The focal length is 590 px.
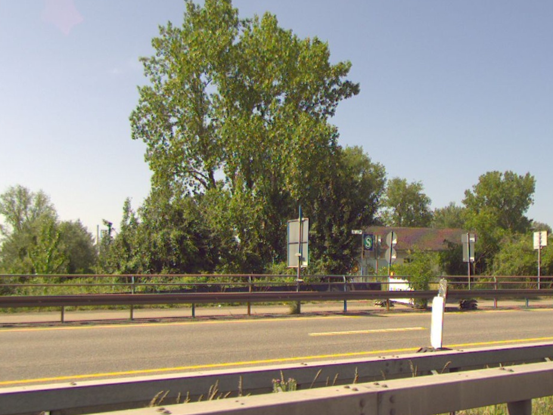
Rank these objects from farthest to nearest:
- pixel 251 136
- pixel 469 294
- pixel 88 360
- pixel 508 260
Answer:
pixel 508 260 > pixel 251 136 > pixel 469 294 > pixel 88 360

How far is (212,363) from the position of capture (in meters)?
10.3

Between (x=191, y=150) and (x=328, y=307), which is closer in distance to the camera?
(x=328, y=307)

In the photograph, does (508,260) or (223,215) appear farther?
(508,260)

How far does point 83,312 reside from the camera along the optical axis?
17527 millimetres

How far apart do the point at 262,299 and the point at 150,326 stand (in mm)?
9065

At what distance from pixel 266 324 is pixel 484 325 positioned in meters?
6.25

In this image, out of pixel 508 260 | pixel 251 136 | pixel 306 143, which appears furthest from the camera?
pixel 508 260

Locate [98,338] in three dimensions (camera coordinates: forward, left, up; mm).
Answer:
(12758, 3949, -2773)

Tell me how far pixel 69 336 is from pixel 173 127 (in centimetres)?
3154

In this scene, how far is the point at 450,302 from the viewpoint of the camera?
23947 millimetres

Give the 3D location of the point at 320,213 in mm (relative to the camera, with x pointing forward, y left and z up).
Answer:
(30142, -2245, -289)

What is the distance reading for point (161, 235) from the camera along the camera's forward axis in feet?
86.8

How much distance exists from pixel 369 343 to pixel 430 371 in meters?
6.74

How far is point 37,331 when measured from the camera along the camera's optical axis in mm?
13442

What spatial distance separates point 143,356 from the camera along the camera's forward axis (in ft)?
36.0

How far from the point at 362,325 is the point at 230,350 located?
18.6 ft

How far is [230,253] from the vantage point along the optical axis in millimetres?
30800

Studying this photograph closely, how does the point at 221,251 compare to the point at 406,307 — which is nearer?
the point at 406,307

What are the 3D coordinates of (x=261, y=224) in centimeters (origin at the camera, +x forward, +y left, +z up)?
(3202, 84, -91)

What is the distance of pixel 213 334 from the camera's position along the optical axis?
44.9ft

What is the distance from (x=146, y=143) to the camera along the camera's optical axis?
40.9m

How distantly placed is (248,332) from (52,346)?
4.73 metres
